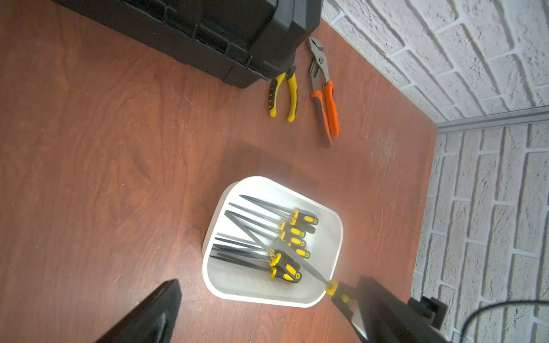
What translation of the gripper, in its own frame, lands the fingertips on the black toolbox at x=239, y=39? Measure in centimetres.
It's 3.2 centimetres left, 11.7 centimetres up and 17.7 centimetres forward.
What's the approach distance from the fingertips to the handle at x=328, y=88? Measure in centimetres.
It's 37.4 centimetres.
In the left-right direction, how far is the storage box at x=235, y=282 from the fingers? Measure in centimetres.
5.4 centimetres left.
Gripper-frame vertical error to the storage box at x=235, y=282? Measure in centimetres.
The up/down offset of the storage box at x=235, y=282 from the tool axis, in the gripper's frame, is 18.4 centimetres down.
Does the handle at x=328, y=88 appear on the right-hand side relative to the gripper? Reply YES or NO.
YES.
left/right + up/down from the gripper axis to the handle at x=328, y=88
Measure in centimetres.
The in-plane displacement from the gripper axis to the handle at x=328, y=88 amounts to 12.3 centimetres right and 6.0 centimetres up.
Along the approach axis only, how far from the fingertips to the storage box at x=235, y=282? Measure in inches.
Approx. 5.3 inches.
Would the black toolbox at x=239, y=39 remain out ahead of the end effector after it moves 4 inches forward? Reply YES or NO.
YES.
